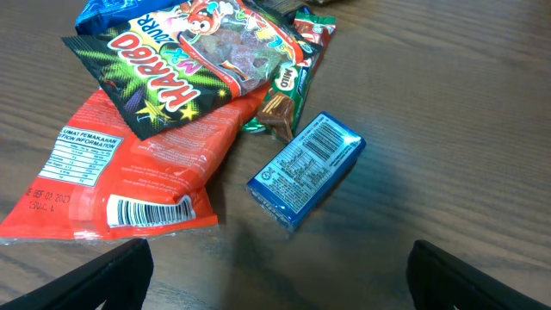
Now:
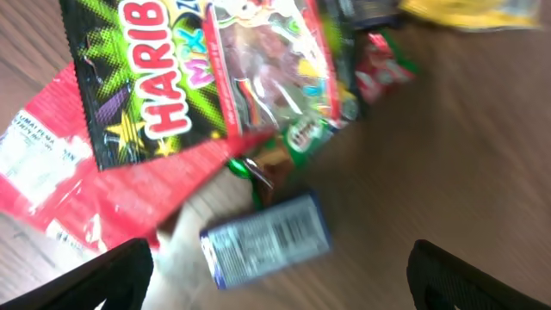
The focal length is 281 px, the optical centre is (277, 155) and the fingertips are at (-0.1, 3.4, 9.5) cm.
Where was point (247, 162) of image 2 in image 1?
[256, 118]
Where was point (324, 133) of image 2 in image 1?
[299, 73]
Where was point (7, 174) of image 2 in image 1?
[60, 177]
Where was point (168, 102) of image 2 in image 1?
[176, 87]
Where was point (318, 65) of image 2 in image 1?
[268, 30]
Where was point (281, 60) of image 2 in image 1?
[242, 37]
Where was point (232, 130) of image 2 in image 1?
[232, 85]
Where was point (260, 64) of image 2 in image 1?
[230, 48]
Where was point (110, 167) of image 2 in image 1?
[148, 136]
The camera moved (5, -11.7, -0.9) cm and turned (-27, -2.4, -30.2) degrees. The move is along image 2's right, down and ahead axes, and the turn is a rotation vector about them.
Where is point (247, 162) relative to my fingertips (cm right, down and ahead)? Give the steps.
Same point in image 1: (256, 118)
Lens distortion: small
With the camera's turn undone = (256, 118) rotated by (27, 2.4, 30.2) degrees = (330, -35)
Parallax in y = -35 - 162 = -197 px
Pixels from centre = -35 - 155 = -190 px
Depth = (focal length · move down - pixels from centre · move ahead) / parallax = (281 · (-11.7) - (-190) · (-0.9)) / (-197) = (-3287.7 - 171) / (-197) = -3458.7 / (-197) = 17.6 cm
Right of the camera = (x - centre x) · depth / focal length = (247 - 277) · 17.6 / 281 = -1.9 cm
Down from the camera = (y - centre y) · depth / focal length = (162 - 155) · 17.6 / 281 = 0.4 cm
Offset = (right, down, depth) - fingertips = (-1.9, 0.4, 17.6) - (-0.1, 3.4, 9.5) = (-1.8, -3.0, 8.1) cm
Between the fingers? no
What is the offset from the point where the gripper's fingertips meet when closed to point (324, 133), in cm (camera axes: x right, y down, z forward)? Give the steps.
Same point in image 1: (299, 73)
Lens distortion: small
With the camera's turn undone = (299, 73) rotated by (27, 2.4, 30.2) degrees = (410, -66)
Parallax in y = -66 - 133 = -199 px
Pixels from centre = -66 - 155 = -221 px
Depth = (focal length · move down - pixels from centre · move ahead) / parallax = (281 · (-11.7) - (-221) · (-0.9)) / (-199) = (-3287.7 - 198.9) / (-199) = -3486.6 / (-199) = 17.5 cm
Right of the camera = (x - centre x) · depth / focal length = (324 - 277) · 17.5 / 281 = 2.9 cm
Down from the camera = (y - centre y) · depth / focal length = (133 - 155) · 17.5 / 281 = -1.4 cm
Offset = (right, down, depth) - fingertips = (2.9, -1.4, 17.5) - (-0.1, 3.4, 9.5) = (3.0, -4.8, 8.0) cm
Between the fingers? no
